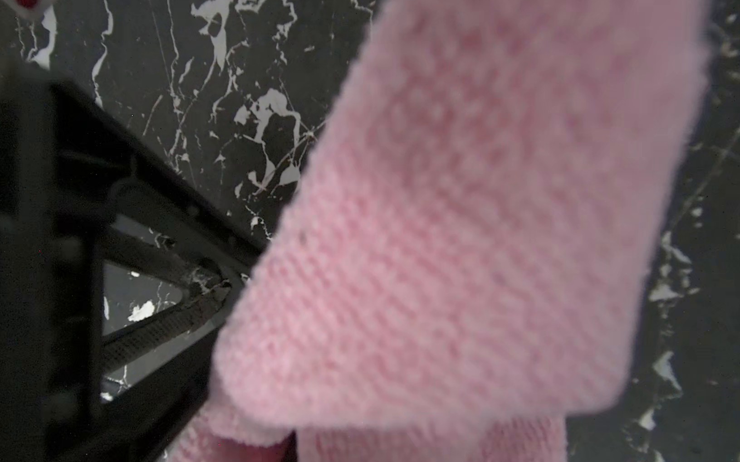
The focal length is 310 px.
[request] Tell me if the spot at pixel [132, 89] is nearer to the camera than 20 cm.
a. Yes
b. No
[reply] a.
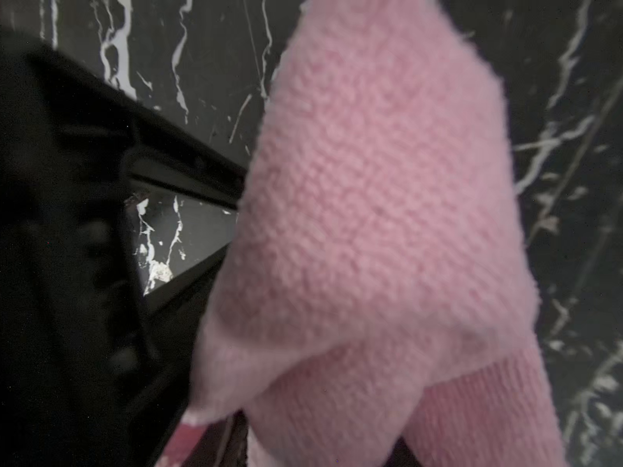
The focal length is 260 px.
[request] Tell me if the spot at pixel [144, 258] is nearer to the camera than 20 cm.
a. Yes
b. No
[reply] a.
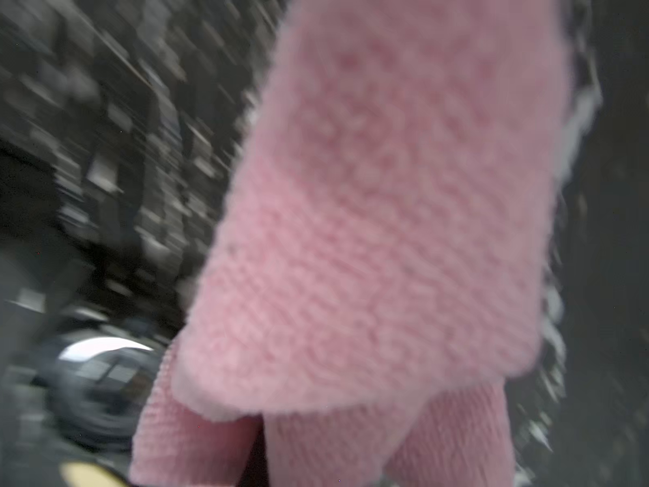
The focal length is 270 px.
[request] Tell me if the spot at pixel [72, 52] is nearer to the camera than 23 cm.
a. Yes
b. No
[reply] a.
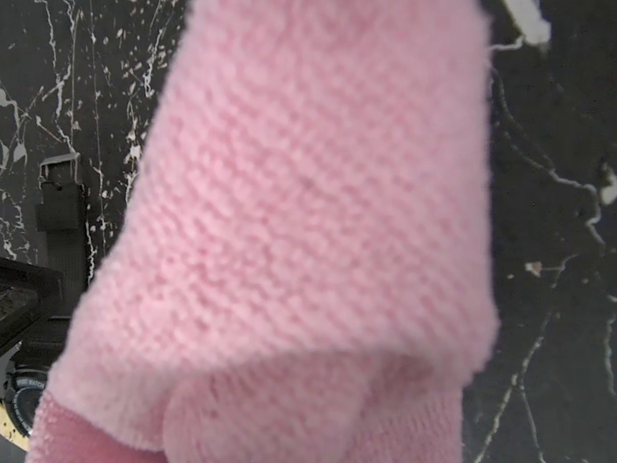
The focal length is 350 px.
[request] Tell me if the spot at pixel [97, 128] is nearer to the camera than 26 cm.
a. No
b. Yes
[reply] b.
